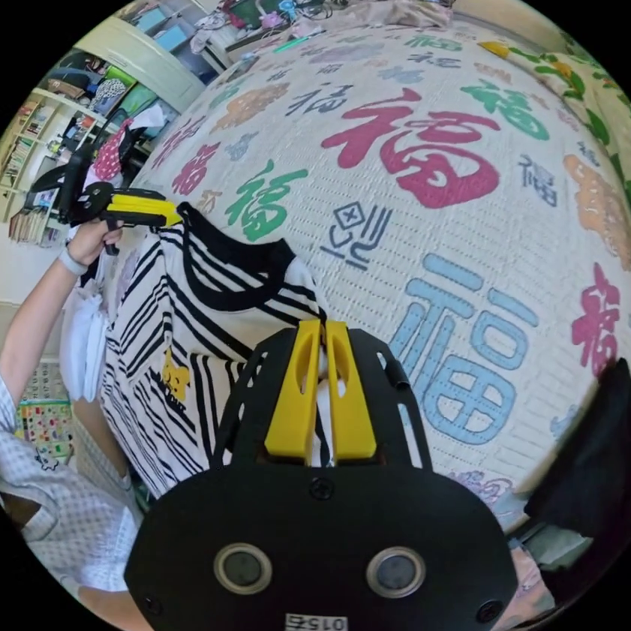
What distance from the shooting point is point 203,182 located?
0.327 m

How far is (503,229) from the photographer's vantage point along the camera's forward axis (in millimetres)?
153

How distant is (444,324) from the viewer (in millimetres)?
174

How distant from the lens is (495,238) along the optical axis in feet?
0.515

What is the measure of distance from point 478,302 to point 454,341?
45mm

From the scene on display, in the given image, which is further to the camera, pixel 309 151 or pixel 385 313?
pixel 309 151

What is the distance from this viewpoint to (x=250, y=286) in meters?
0.247

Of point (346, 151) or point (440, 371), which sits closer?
point (440, 371)

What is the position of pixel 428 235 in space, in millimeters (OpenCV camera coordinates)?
(112, -82, 185)

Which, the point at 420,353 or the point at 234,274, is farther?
the point at 234,274

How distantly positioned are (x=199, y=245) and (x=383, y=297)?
27.7 centimetres

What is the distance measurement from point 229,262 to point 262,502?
0.273m

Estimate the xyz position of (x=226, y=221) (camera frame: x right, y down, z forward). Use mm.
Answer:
(-133, -140, 283)

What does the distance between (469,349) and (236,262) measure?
0.282 m

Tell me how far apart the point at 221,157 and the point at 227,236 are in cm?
20.8

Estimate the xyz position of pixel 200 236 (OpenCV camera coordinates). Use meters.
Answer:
(-0.182, -0.126, 0.294)

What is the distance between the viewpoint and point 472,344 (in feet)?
0.532

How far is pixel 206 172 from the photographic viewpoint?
1.082 feet

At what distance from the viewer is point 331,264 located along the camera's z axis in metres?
0.220

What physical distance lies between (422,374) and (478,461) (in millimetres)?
116

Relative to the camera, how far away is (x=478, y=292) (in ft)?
0.536
